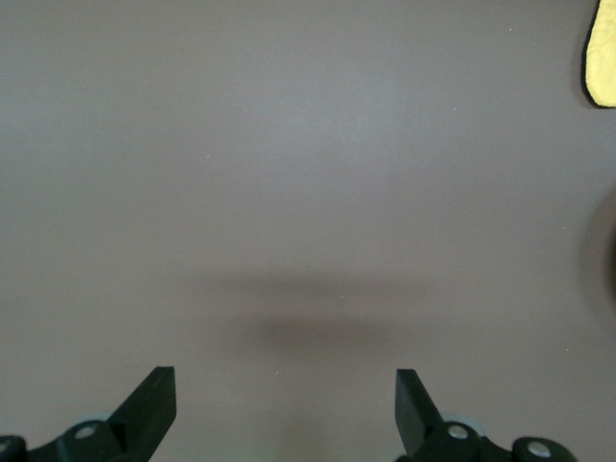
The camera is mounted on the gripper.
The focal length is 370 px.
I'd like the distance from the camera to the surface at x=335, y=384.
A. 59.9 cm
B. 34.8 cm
A
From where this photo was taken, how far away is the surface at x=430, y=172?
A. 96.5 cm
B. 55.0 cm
B
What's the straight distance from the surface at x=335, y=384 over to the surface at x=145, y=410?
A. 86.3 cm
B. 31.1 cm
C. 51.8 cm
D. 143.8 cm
C
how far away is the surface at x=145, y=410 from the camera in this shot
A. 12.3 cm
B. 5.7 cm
A
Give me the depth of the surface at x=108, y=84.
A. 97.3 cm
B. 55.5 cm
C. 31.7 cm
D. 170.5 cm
B
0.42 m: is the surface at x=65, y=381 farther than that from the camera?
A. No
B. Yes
B
